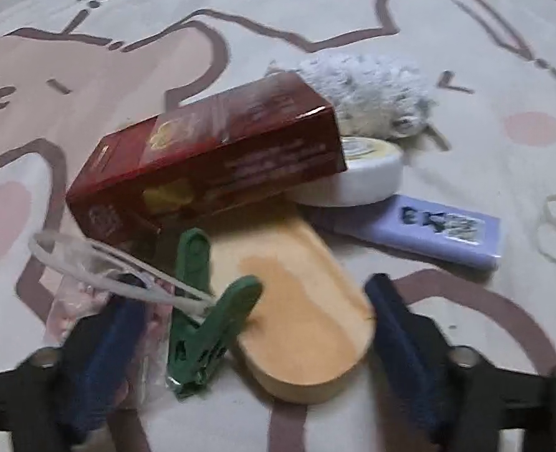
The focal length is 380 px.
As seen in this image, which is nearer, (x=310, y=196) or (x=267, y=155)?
(x=267, y=155)

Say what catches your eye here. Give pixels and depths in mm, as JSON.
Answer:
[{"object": "wooden tray", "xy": [298, 304], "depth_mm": 110}, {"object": "bed", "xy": [442, 53], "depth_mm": 222}, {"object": "red box", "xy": [207, 158], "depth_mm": 109}, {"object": "green clip", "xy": [207, 329], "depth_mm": 102}]

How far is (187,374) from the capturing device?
0.11 metres

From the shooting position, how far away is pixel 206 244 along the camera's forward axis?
117 mm

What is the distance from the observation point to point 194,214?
0.12m

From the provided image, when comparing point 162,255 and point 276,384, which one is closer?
point 276,384

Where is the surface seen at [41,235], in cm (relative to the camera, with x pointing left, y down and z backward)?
(10.1, 0.7, -14.3)

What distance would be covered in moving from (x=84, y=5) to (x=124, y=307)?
0.35 meters

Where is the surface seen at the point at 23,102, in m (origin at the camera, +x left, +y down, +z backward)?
(0.177, -0.082, -0.213)

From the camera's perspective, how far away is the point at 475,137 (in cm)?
17.4

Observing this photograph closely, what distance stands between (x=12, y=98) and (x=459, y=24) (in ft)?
1.14

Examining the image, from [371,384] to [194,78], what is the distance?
194 millimetres

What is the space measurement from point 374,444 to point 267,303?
5.7cm

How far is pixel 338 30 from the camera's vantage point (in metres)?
0.24

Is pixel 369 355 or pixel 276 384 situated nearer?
pixel 276 384

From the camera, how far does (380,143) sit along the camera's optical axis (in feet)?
0.49

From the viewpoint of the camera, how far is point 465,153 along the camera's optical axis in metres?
0.17

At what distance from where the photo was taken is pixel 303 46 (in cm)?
23.5
